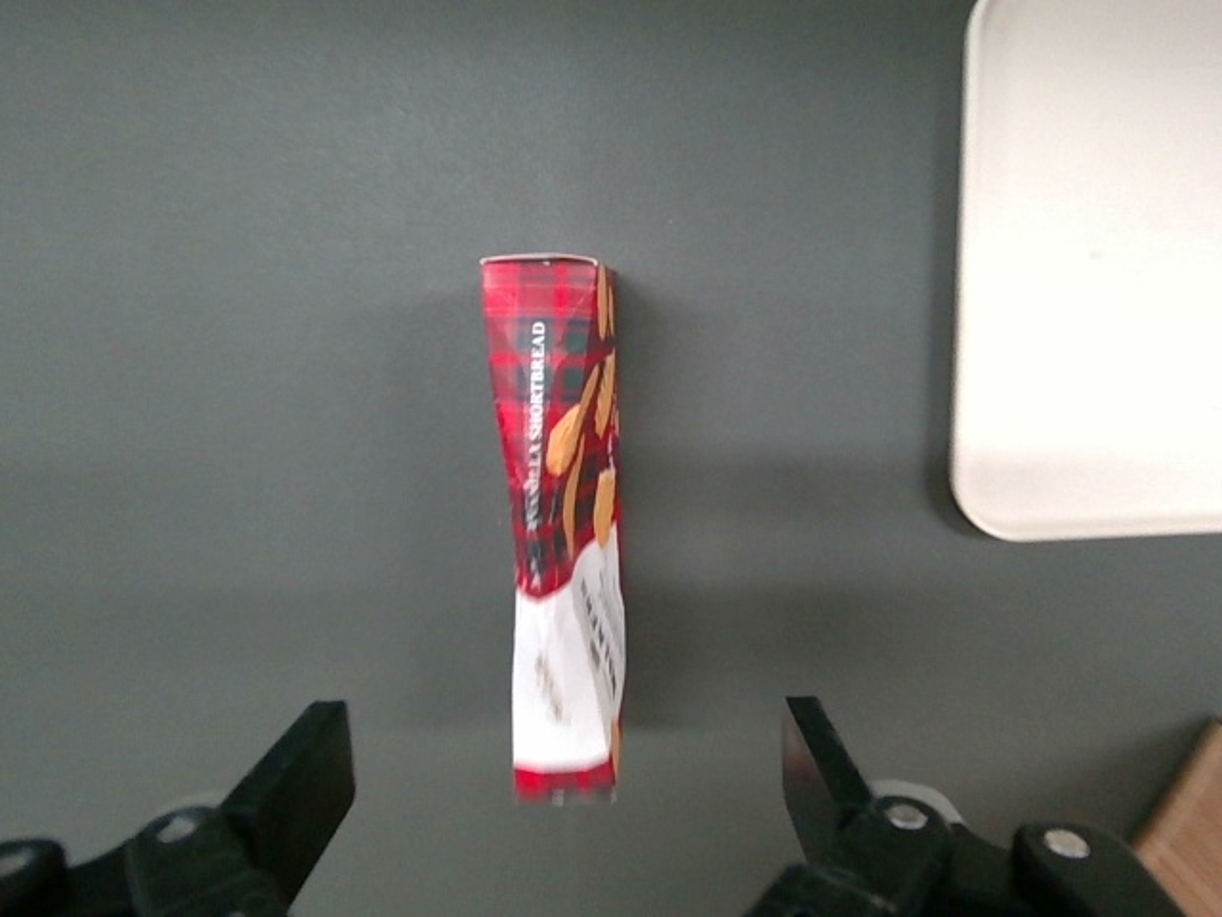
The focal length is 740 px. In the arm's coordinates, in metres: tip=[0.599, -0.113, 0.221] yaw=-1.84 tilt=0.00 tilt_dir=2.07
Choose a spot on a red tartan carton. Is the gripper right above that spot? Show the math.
Red tartan carton: pixel (548, 304)
Spot straight below the gripper: (585, 538)
Error right in the picture ≈ -0.009 m
Error up in the picture ≈ 0.092 m
Picture right, in the arm's axes = (cos(yaw), sin(yaw)) = (cos(-1.84), sin(-1.84)) = (-0.266, -0.964)
Picture up, in the arm's axes = (-sin(yaw), cos(yaw)) = (0.964, -0.266)
Move = error right × picture right + error up × picture up = -0.009 × (-0.266, -0.964) + 0.092 × (0.964, -0.266) = (0.091, -0.016) m
Target = tip + move = (0.599, -0.113) + (0.091, -0.016) = (0.690, -0.129) m
Length of the move = √(0.091² + (-0.016)²) = 0.092 m
Lined up (within 0.02 m)? 0.092 ≥ 0.02, so no
